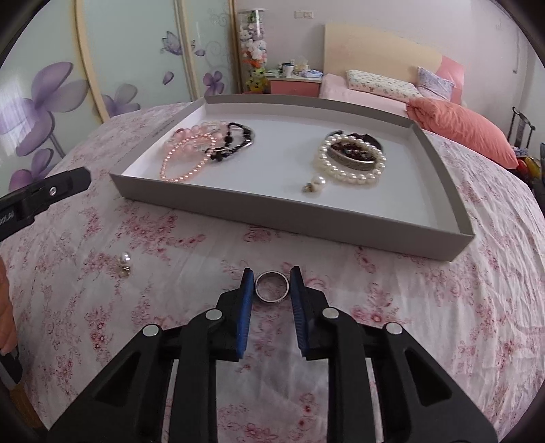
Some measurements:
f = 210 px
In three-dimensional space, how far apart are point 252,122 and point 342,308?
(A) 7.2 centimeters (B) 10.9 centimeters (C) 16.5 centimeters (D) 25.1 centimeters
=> (D) 25.1 centimeters
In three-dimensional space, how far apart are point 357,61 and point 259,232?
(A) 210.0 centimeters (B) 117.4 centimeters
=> (A) 210.0 centimeters
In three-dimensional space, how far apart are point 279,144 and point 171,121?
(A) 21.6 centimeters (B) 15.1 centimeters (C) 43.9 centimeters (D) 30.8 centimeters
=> (B) 15.1 centimeters
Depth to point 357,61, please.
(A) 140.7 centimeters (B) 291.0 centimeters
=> (A) 140.7 centimeters
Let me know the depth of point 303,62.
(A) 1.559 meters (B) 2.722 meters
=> (A) 1.559 meters
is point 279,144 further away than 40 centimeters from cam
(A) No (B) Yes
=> (A) No
